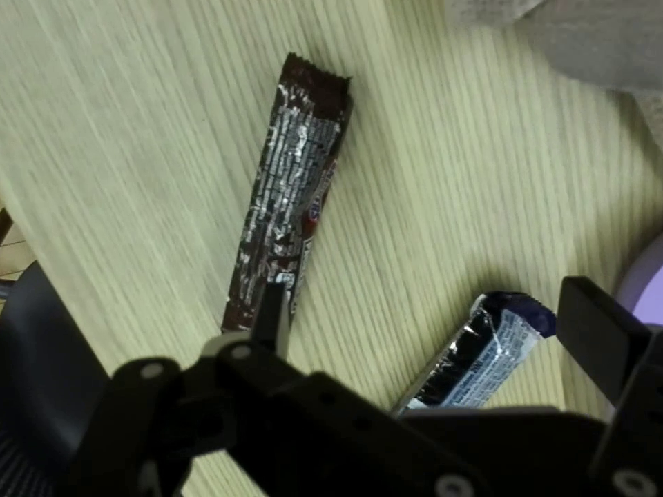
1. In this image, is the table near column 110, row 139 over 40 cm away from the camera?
No.
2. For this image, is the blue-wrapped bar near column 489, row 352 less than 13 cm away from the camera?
No.
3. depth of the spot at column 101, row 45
About 19.9 cm.
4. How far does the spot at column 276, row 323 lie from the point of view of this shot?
About 13.0 cm.
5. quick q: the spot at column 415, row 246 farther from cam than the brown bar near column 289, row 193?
Yes.
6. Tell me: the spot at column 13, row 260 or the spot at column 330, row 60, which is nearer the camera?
The spot at column 330, row 60.
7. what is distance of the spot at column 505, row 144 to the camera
About 22.8 cm.
